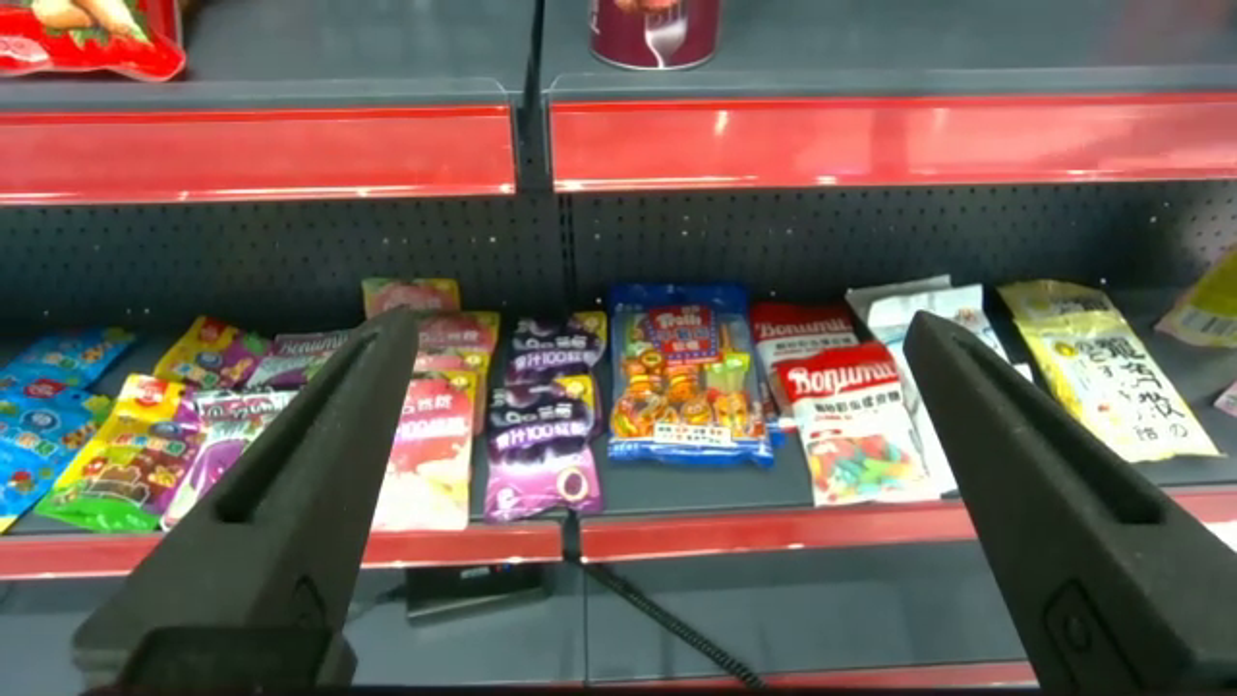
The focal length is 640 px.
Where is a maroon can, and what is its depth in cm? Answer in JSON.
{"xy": [654, 35], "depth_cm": 29.4}
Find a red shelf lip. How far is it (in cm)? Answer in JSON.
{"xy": [1011, 138], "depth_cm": 29.9}
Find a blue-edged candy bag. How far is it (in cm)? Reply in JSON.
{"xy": [685, 414], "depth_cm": 62.8}
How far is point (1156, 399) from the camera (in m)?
0.674
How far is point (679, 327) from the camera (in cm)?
69.9
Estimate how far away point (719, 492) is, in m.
0.606
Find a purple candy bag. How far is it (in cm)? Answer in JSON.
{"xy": [544, 470], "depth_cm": 60.2}
